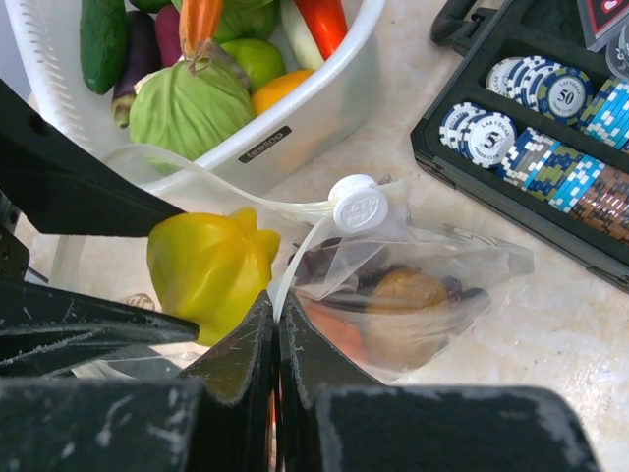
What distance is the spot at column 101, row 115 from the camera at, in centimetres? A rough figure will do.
Its depth is about 37 centimetres.
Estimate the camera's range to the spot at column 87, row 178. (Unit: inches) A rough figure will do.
Close to 6 inches.
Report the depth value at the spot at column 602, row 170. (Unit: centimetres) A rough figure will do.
28 centimetres.
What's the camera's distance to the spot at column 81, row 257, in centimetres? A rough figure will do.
49 centimetres, roughly.
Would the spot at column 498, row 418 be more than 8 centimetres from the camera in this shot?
no
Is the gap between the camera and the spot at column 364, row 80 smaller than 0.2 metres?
no
